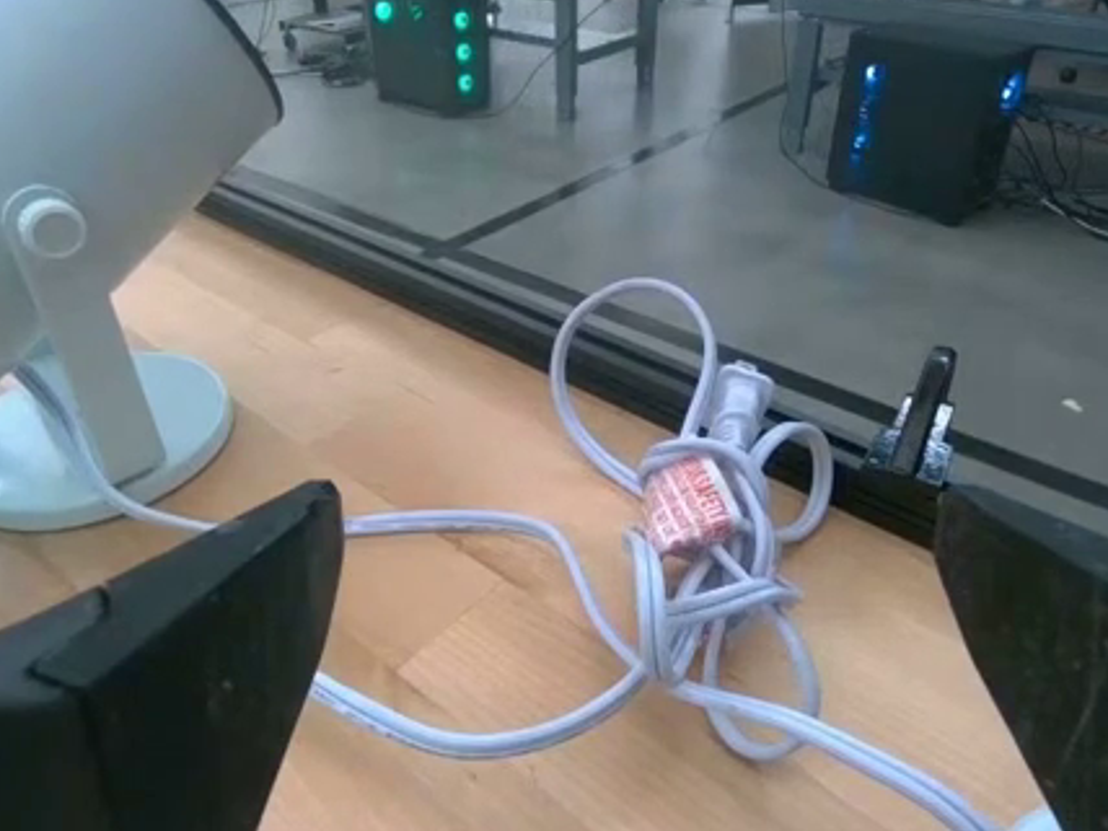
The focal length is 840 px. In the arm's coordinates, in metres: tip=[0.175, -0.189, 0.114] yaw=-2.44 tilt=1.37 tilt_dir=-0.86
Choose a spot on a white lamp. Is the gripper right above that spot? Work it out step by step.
White lamp: pixel (32, 97)
Where the gripper would land: below the picture
Error right in the picture ≈ -0.162 m
Error up in the picture ≈ 0.166 m
Picture right, in the arm's axes = (cos(yaw), sin(yaw)) = (cos(-2.44), sin(-2.44)) = (-0.764, -0.645)
Picture up, in the arm's axes = (-sin(yaw), cos(yaw)) = (0.645, -0.764)
Move = error right × picture right + error up × picture up = -0.162 × (-0.764, -0.645) + 0.166 × (0.645, -0.764) = (0.231, -0.022) m
Goal = tip + move = (0.175, -0.189) + (0.231, -0.022) = (0.406, -0.211) m
Length of the move = √(0.231² + (-0.022)²) = 0.232 m
Lined up (within 0.02 m)? 0.232 ≥ 0.02, so no
